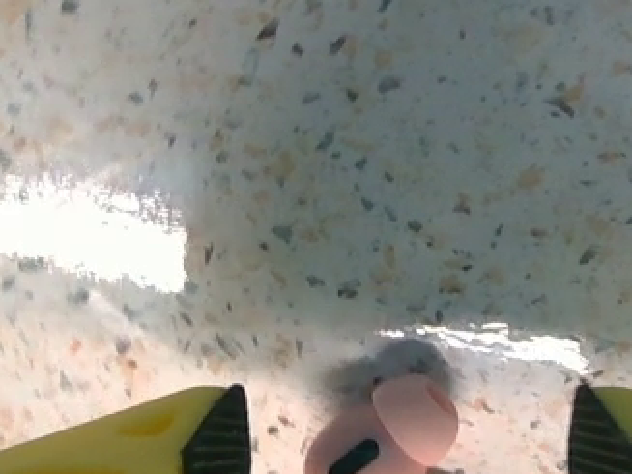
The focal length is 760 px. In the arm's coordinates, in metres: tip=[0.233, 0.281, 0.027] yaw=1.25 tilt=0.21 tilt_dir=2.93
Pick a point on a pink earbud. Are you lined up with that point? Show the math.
Pink earbud: pixel (366, 461)
Where the gripper would land: (409, 376)
Offset right in the image ≈ -0.006 m
Offset up in the image ≈ -0.010 m
Image right, in the arm's axes = (cos(yaw), sin(yaw)) = (cos(1.25), sin(1.25)) = (0.315, 0.949)
Image up, in the arm's axes = (-sin(yaw), cos(yaw)) = (-0.949, 0.315)
Move = offset right × image right + offset up × image up = -0.006 × (0.315, 0.949) + (-0.010) × (-0.949, 0.315) = (0.008, -0.009) m
Target = tip + move = (0.233, 0.281) + (0.008, -0.009) = (0.241, 0.272) m
Length of the move = √(0.008² + (-0.009)²) = 0.012 m
Lined up (within 0.02 m)? 0.012 < 0.02, so yes
